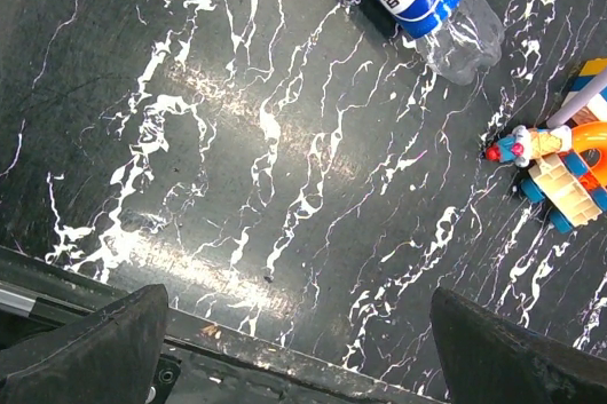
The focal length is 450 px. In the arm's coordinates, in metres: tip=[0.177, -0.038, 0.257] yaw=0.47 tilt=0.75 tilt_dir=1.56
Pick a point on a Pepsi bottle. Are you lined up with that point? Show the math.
Pepsi bottle: at (448, 18)
Going straight down, the gripper lands at: (183, 202)
Error right in the image ≈ 0.205 m
Error up in the image ≈ 0.147 m
Image right, in the arm's axes = (cos(yaw), sin(yaw)) = (cos(0.47), sin(0.47)) = (0.892, 0.453)
Image up, in the arm's axes = (-sin(yaw), cos(yaw)) = (-0.453, 0.892)
Move = error right · image right + error up · image up = 0.205 · (0.892, 0.453) + 0.147 · (-0.453, 0.892) = (0.116, 0.224) m
Target = tip + move = (0.177, -0.038) + (0.116, 0.224) = (0.293, 0.186) m
Distance to move = √(0.116² + 0.224²) = 0.252 m
Lined up (within 0.02 m)? 0.252 ≥ 0.02, so no
